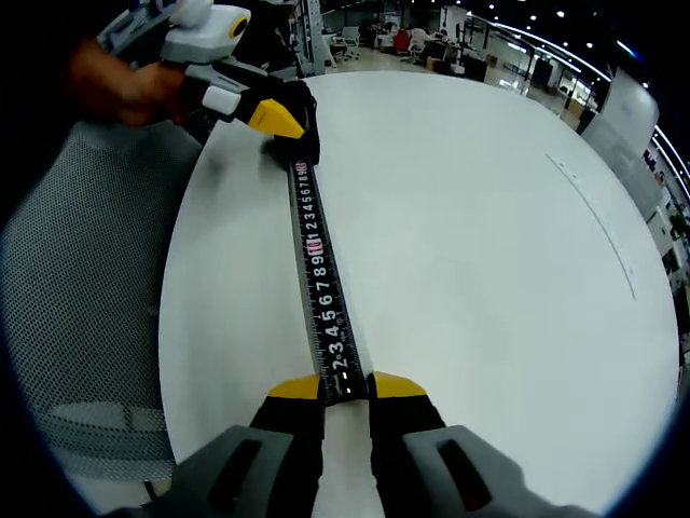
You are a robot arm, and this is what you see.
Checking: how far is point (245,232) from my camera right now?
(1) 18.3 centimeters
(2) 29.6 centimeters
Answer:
1
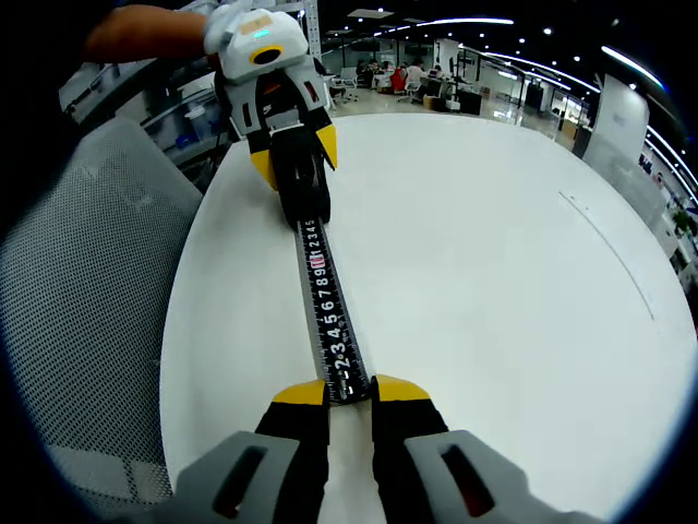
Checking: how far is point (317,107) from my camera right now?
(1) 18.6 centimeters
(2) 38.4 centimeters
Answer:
1
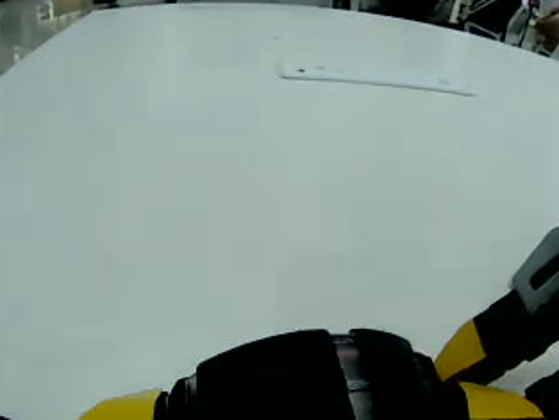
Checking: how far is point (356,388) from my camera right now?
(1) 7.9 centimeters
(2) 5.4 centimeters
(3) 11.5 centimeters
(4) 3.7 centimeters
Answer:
1
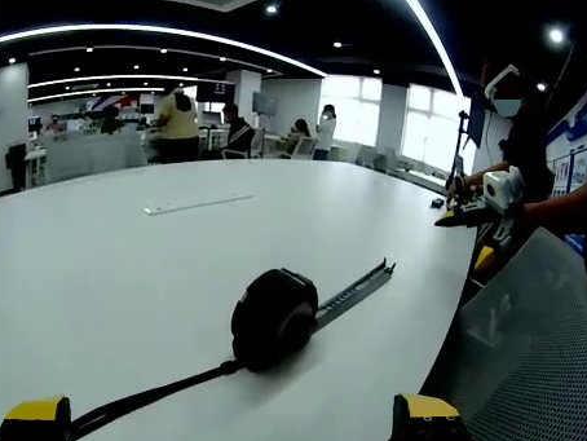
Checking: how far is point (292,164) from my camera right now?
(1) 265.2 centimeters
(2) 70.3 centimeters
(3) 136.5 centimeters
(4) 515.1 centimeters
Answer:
3
